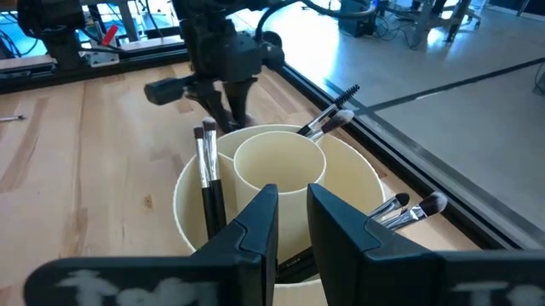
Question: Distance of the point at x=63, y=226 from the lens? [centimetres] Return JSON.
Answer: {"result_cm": 28}

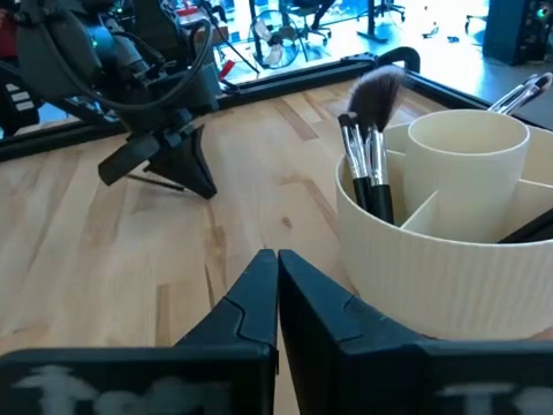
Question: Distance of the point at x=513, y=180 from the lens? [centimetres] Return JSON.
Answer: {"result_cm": 23}

